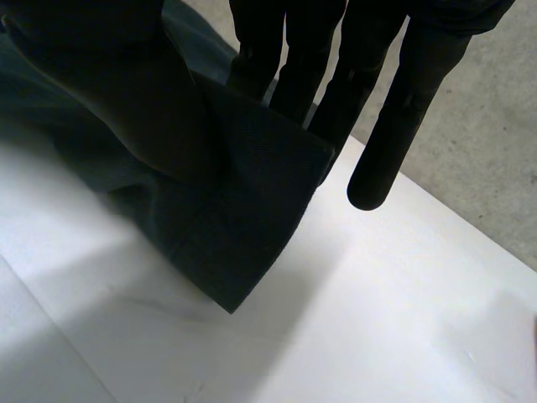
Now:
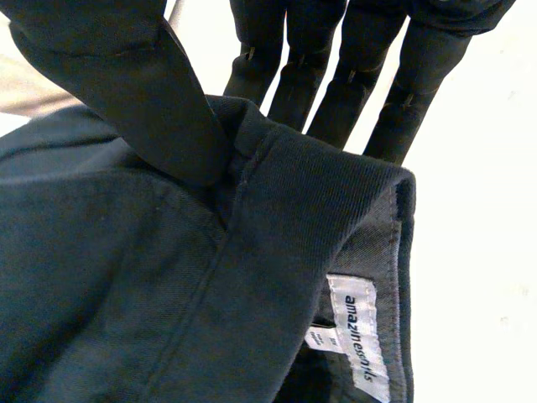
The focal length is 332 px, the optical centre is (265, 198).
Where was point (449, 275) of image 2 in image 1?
[475, 133]
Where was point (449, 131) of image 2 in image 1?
out of view
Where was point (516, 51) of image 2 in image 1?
out of view
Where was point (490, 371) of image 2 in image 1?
[513, 235]
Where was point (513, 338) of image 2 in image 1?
out of view
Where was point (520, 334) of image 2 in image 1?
out of view
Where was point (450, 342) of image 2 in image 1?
[471, 210]
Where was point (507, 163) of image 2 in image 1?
out of view
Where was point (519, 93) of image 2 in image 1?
out of view
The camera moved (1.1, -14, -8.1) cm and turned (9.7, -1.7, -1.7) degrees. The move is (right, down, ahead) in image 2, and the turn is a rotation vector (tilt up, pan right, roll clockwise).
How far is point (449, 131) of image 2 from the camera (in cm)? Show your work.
Same point in image 1: out of view, so can't triangulate
Estimated depth ~ 56.0 cm
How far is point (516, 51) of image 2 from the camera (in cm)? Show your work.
Same point in image 1: out of view, so can't triangulate
Estimated depth ~ 50.8 cm
